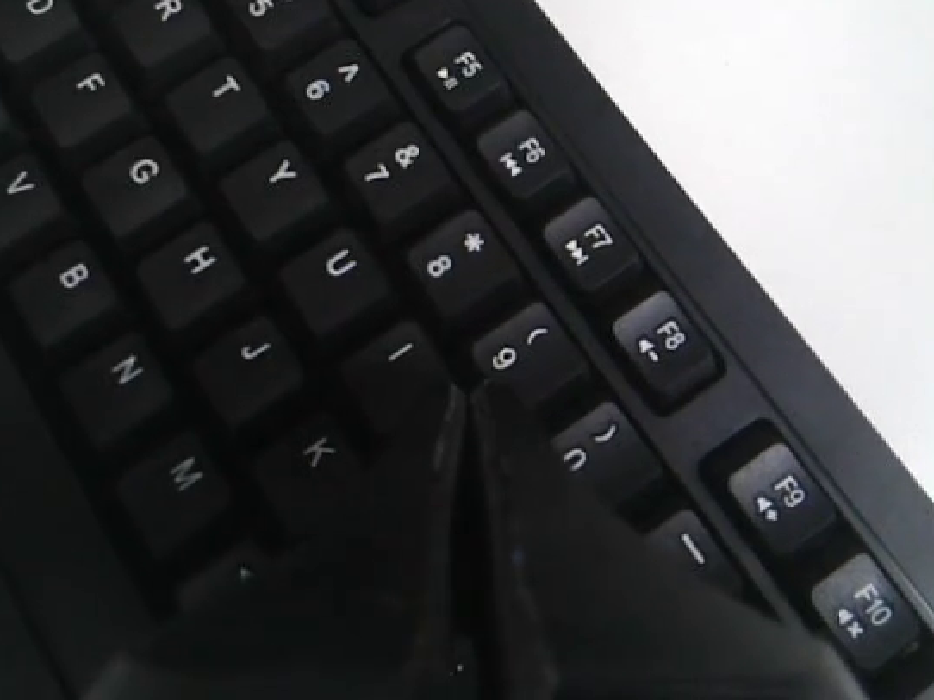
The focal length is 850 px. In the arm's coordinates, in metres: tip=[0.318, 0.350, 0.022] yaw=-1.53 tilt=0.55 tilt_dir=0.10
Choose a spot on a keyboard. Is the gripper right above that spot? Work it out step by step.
Keyboard: pixel (247, 183)
Going straight down, the gripper lands at: (466, 486)
Gap right in the image ≈ -0.037 m
Gap up in the image ≈ 0.049 m
Image right, in the arm's axes = (cos(yaw), sin(yaw)) = (cos(-1.53), sin(-1.53)) = (0.041, -0.999)
Image up, in the arm's axes = (-sin(yaw), cos(yaw)) = (0.999, 0.041)
Move = gap right · image right + gap up · image up = -0.037 · (0.041, -0.999) + 0.049 · (0.999, 0.041) = (0.047, 0.039) m
New position = tip + move = (0.318, 0.350) + (0.047, 0.039) = (0.365, 0.389) m
Distance to move = √(0.047² + 0.039²) = 0.061 m
Lined up (within 0.02 m)? 0.061 ≥ 0.02, so no
